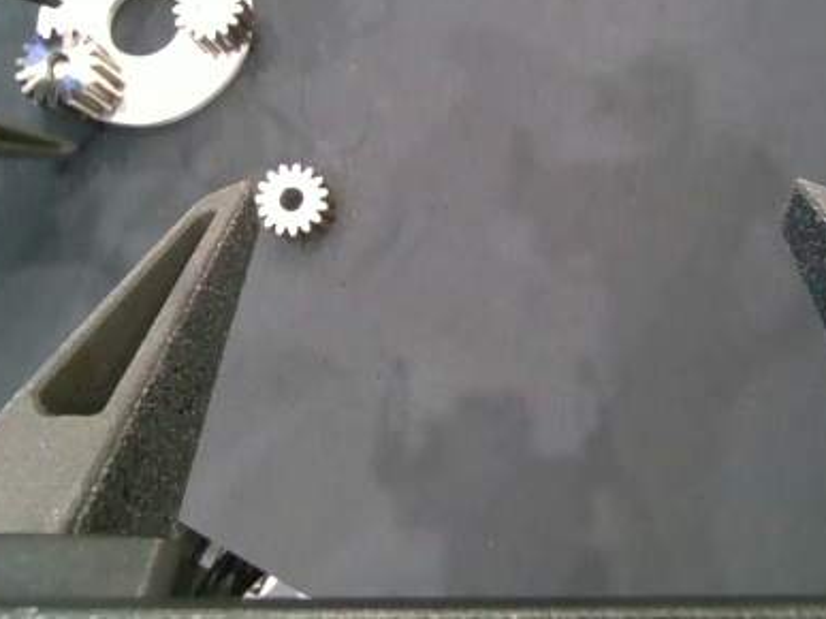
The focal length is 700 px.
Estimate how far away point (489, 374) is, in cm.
39.8
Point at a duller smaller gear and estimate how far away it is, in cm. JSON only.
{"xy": [71, 77], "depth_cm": 39.9}
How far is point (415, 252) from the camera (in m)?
0.413
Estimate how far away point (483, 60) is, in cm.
43.2
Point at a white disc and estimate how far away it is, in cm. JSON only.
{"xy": [180, 75], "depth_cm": 43.3}
